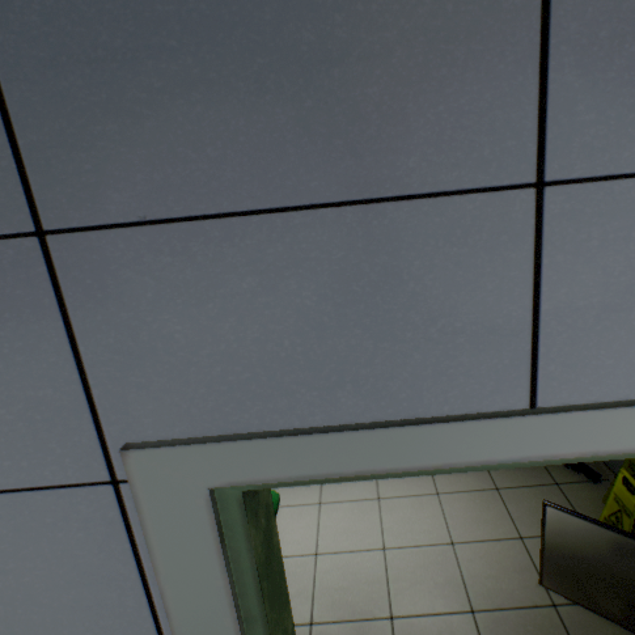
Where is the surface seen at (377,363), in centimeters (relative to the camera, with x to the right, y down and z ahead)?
(11, 8, 75)

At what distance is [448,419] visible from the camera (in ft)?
2.51

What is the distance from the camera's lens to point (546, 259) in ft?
2.21

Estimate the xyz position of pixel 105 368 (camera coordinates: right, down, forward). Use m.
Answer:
(-0.38, 0.09, 0.79)

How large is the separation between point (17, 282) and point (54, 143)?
9.6 inches

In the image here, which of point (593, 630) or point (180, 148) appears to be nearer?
point (180, 148)

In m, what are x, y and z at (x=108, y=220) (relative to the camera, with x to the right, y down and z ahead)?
(-0.34, -0.16, 0.70)

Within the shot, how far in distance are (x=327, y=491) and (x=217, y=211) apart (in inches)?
139

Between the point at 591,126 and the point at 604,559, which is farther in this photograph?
the point at 604,559

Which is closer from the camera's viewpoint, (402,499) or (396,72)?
(396,72)

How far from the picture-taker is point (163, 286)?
2.40ft

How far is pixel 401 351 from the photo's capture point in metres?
0.74

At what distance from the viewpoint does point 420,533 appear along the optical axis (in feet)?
10.5

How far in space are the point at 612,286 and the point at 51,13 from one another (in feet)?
3.17

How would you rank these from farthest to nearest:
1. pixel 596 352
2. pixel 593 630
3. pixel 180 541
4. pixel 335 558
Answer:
pixel 335 558 > pixel 593 630 > pixel 180 541 > pixel 596 352

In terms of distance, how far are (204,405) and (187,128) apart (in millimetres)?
478

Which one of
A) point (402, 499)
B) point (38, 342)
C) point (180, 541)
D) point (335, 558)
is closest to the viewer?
point (38, 342)

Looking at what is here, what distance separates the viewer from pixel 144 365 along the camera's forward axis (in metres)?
0.78

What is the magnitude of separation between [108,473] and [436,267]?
74cm

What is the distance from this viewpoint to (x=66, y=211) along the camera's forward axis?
0.70 meters

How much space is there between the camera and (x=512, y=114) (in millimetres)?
607

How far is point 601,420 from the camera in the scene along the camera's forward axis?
74 cm

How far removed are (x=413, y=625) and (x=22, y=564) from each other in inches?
96.1
